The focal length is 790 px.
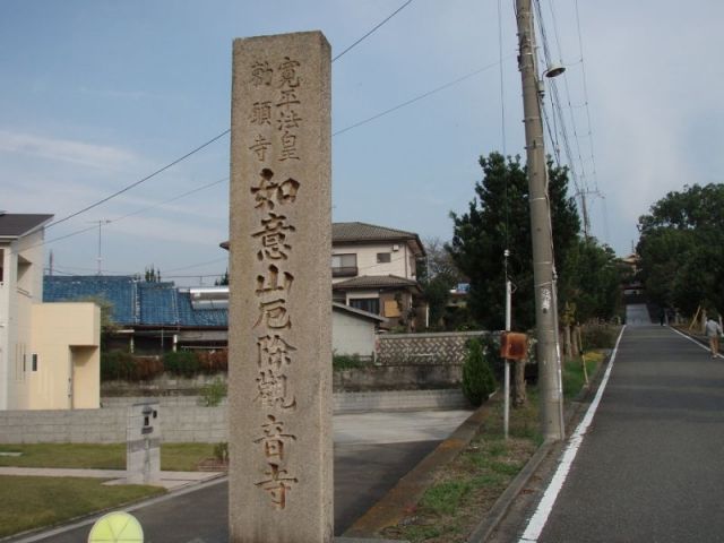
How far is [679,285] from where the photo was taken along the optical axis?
197ft

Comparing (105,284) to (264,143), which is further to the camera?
(105,284)

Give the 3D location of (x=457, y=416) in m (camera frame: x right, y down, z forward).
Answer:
(2.65, 4.04, 21.97)

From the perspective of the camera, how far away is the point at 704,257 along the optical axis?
45.9 meters

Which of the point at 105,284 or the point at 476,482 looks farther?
the point at 105,284

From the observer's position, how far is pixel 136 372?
31.9 meters

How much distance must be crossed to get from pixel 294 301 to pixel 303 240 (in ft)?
1.53

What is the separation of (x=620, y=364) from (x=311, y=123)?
25424 millimetres

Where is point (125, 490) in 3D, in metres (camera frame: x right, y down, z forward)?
(-3.20, 2.96, 10.69)

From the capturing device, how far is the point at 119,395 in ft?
104

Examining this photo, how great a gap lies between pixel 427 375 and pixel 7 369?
15081mm

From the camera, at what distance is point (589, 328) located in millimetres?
46125

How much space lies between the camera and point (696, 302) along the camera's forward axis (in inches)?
2357

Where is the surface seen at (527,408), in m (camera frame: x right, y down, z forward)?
(3.53, 2.93, 16.86)

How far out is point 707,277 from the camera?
4266 cm

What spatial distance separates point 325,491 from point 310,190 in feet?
7.33

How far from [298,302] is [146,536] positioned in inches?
137

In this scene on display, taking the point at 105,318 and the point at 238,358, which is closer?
the point at 238,358

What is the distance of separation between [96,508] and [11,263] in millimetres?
13598

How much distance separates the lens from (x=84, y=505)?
9.67 metres

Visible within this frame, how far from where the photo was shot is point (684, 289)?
189 feet

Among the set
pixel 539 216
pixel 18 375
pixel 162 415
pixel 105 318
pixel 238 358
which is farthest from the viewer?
pixel 105 318

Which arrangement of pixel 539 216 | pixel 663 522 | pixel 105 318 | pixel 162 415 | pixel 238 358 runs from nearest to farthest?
pixel 238 358 → pixel 663 522 → pixel 539 216 → pixel 162 415 → pixel 105 318
